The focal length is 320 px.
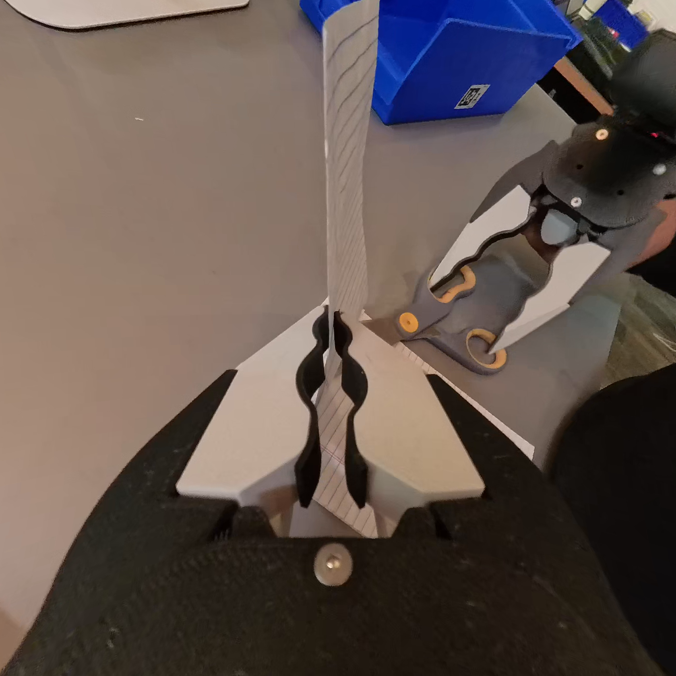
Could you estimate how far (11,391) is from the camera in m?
0.16

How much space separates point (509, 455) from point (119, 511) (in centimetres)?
8.0

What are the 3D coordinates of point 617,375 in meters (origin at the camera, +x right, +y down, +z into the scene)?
(1.521, 0.209, 1.750)

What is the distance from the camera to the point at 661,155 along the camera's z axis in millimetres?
198

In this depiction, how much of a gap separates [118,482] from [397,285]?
24.6 cm

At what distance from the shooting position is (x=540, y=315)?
9.22 inches

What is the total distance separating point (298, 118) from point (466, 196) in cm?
19.8

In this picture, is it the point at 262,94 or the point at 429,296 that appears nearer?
the point at 429,296

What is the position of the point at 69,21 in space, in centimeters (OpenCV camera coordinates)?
(-20.5, -24.1, 25.4)

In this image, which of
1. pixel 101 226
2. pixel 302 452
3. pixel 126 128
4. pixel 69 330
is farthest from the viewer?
pixel 126 128

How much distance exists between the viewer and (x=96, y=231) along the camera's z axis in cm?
20.4

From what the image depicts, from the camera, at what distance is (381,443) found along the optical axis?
7.4 centimetres

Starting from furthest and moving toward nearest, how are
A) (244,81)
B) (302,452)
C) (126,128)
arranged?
(244,81)
(126,128)
(302,452)

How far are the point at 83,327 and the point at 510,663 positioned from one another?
220 millimetres

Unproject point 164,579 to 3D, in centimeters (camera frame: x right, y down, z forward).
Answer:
(-2.6, 3.6, 4.8)

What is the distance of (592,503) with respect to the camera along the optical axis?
0.23m

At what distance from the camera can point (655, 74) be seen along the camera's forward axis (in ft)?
0.46

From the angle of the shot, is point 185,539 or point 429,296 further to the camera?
point 429,296

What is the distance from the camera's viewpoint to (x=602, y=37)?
52.40 inches

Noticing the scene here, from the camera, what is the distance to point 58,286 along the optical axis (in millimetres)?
184

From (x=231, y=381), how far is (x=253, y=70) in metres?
0.35

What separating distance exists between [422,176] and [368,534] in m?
0.34

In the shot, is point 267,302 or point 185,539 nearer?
point 185,539
